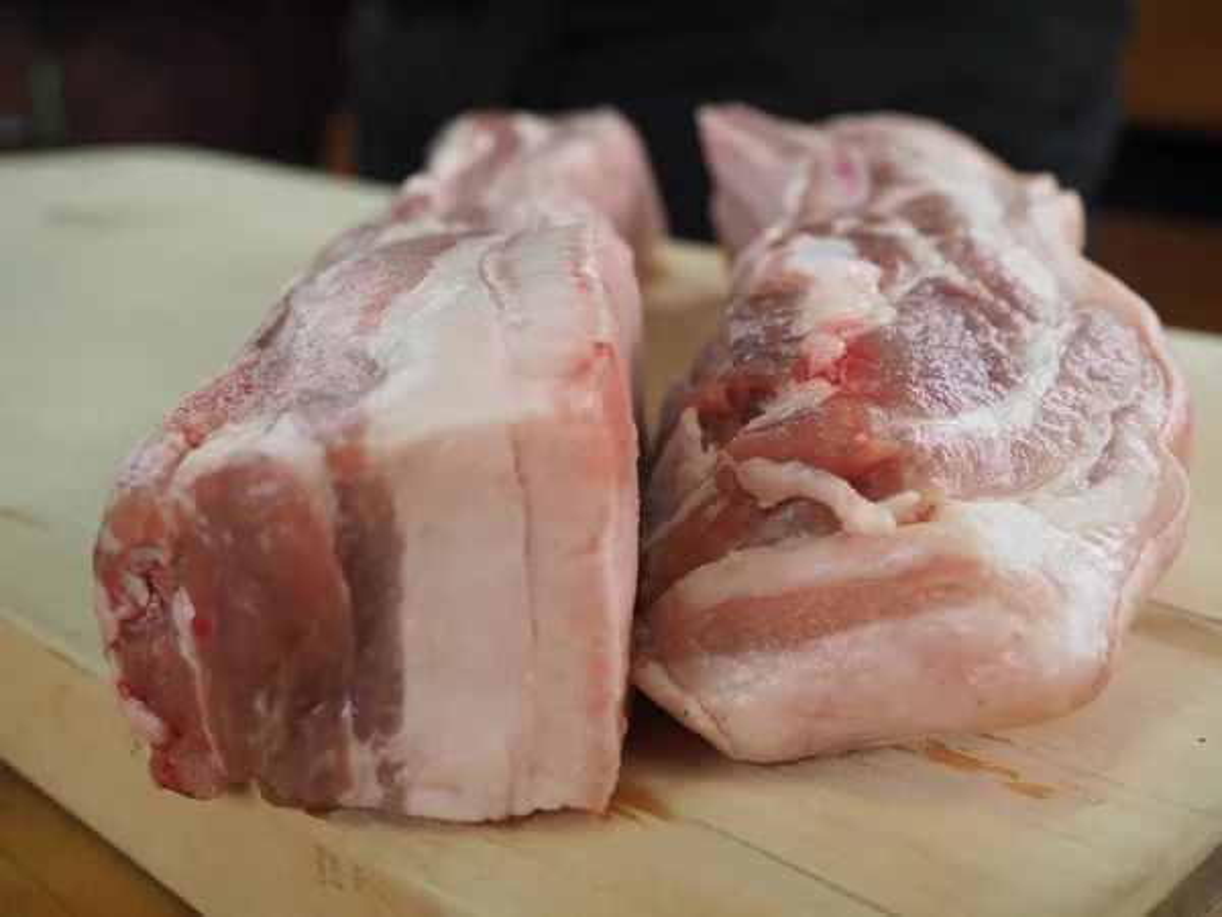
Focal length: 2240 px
So how far away from us is the pink meat @ 406,510 in this picture?
[a] 16.1 inches
[b] 7.4 inches
=> a
How far into the scene is the spot at 520,320, counting from the camera?
[a] 9.2 inches
[b] 17.0 inches
=> b
Give me the range from the camera to the spot at 801,486.
[a] 4.6 inches
[b] 17.2 inches
[c] 2.4 inches
[d] 8.9 inches
=> b
Between the pink meat @ 406,510 and the spot at 801,486, how far is it?
[a] 5.5 inches
[b] 3.2 inches
[c] 9.5 inches
=> b
Give the depth of the spot at 337,773 relative to the camera.
[a] 34.6 inches
[b] 16.7 inches
=> b
What's the camera's distance to the spot at 762,722?
[a] 35.9 inches
[b] 17.0 inches
=> b
